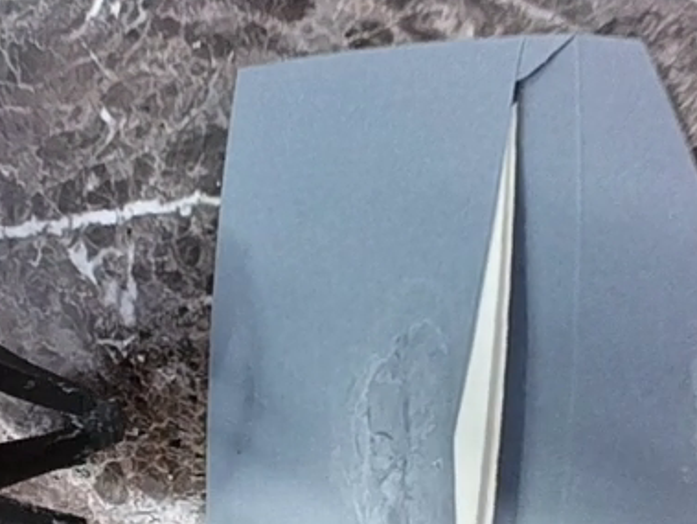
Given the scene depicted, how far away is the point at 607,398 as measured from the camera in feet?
0.486

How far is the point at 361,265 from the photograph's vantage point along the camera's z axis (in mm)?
174

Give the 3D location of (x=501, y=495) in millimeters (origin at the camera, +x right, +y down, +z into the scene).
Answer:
(39, 61, 154)

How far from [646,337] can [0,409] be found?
0.796 feet

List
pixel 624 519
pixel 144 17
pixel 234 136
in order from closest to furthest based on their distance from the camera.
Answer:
pixel 624 519
pixel 234 136
pixel 144 17

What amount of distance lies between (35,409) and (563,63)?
224mm

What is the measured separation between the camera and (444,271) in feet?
0.540

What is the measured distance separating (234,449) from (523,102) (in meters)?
0.132

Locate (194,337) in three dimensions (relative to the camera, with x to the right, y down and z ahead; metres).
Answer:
(-0.050, 0.024, 0.200)

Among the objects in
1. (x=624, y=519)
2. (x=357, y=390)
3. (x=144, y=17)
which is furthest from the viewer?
(x=144, y=17)

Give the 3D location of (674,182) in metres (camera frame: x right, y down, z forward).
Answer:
(0.085, -0.021, 0.149)

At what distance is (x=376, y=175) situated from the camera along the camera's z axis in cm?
17.6

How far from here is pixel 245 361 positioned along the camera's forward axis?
187 millimetres

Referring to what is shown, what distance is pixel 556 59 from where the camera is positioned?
0.160m

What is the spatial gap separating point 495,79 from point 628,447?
0.105 meters

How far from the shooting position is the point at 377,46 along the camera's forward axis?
188 mm

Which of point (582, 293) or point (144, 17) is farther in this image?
point (144, 17)

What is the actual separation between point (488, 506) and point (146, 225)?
0.474ft

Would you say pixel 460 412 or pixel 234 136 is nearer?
pixel 460 412

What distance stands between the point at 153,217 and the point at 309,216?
6.4cm

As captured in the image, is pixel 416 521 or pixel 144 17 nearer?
pixel 416 521

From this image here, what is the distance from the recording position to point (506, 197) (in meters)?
0.160

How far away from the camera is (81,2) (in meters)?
0.245
